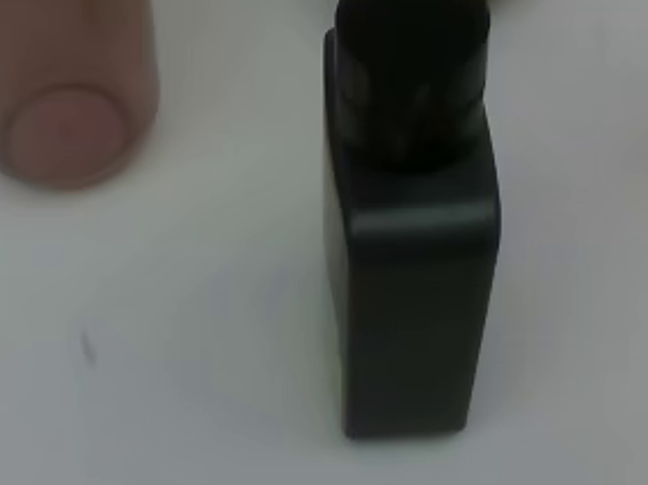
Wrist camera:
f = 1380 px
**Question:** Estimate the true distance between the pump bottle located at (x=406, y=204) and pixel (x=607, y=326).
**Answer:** Approximately 134 millimeters.

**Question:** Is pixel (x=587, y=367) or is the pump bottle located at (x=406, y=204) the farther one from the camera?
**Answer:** Pixel (x=587, y=367).

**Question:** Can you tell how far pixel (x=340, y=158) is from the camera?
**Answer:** Approximately 301 millimeters.

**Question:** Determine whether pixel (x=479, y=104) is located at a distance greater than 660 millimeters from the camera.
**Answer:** No.

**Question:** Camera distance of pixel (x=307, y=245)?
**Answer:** Approximately 414 millimeters.

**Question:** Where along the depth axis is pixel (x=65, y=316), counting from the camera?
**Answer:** Approximately 395 millimeters.

